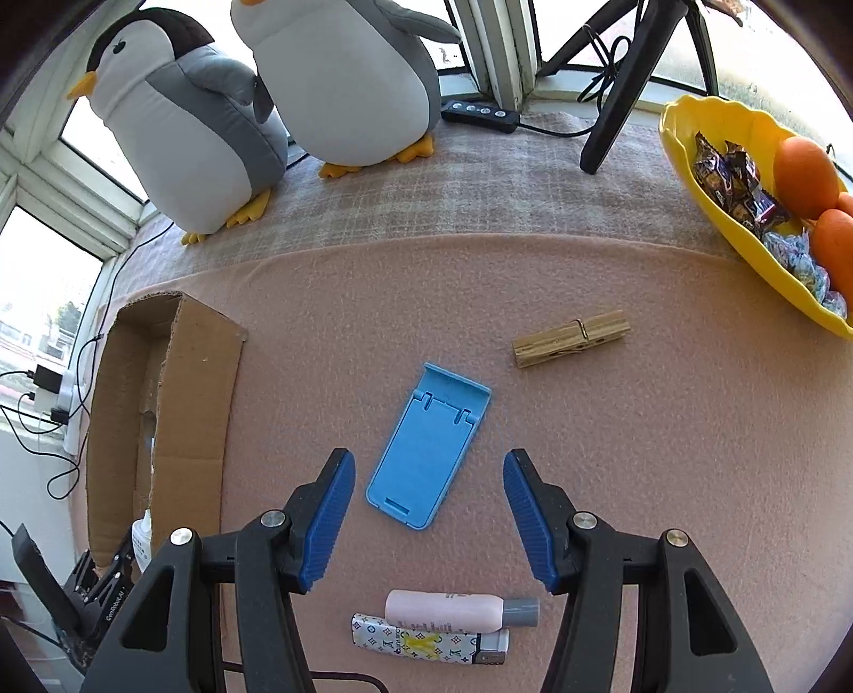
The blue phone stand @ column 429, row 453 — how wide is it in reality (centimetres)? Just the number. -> 3.7
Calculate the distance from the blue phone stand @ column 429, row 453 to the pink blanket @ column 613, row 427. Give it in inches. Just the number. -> 3.5
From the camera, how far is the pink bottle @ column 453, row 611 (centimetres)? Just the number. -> 11.7
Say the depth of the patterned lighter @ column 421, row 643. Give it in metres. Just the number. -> 0.121
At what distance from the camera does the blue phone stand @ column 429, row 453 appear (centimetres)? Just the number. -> 15.4
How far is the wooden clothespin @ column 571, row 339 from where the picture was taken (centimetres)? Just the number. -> 14.2
